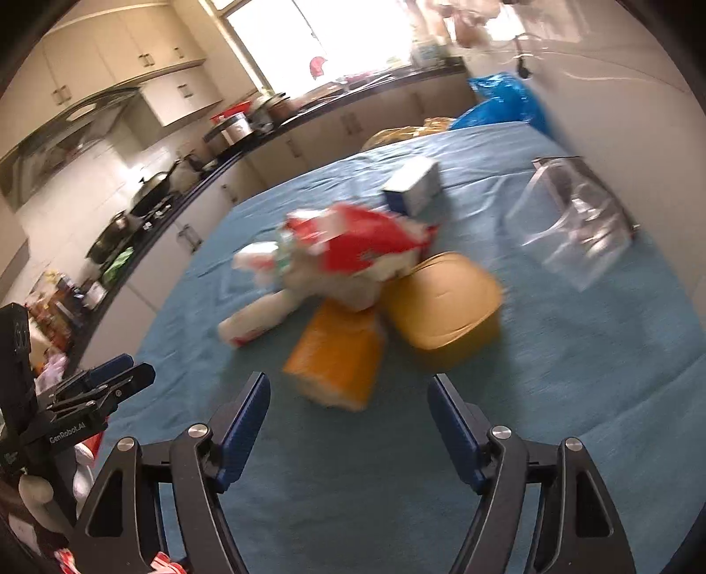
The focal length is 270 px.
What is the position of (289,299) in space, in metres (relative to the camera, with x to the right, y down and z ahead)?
(-0.050, -0.005, 0.229)

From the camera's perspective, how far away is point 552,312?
142 millimetres

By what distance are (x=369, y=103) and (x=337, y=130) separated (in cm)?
24.5

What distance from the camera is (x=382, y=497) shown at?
0.119m

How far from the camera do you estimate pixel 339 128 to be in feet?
4.222

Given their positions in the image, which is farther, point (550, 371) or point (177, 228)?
point (177, 228)

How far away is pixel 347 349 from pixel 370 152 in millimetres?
444

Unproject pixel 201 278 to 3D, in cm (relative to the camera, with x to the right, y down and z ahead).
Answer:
(-24.9, -4.5, 41.2)

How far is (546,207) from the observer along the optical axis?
0.654 feet

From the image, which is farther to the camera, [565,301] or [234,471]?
[565,301]

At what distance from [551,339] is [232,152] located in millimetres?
1896

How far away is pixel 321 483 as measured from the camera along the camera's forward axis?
137 millimetres

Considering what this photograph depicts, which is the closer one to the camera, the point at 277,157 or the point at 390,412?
the point at 390,412

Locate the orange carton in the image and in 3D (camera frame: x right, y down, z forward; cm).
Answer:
(338, 362), at (-0.6, 3.5, 16.2)

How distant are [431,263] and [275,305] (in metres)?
0.133

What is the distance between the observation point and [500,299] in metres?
0.137

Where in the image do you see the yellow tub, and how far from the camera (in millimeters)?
(446, 305), 150 millimeters

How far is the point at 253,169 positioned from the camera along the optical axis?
1.544 m

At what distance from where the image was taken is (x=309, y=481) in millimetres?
140
